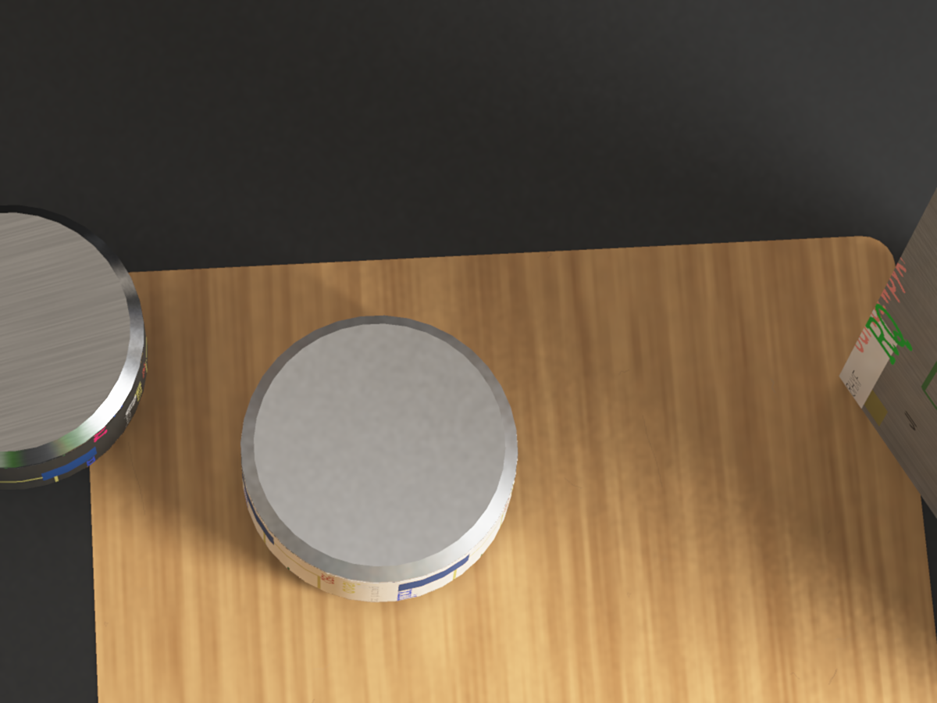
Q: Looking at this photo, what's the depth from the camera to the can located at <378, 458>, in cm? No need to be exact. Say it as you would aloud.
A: One hundred four centimetres.
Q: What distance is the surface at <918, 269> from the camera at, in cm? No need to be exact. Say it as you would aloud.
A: Ninety-seven centimetres.
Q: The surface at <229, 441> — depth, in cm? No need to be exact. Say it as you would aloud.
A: One hundred eight centimetres.
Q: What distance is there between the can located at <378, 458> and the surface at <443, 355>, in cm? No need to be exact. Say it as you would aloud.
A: Four centimetres.
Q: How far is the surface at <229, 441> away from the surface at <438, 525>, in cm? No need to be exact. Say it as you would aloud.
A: Eight centimetres.
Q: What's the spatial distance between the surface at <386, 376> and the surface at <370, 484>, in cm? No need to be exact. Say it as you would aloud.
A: Three centimetres.
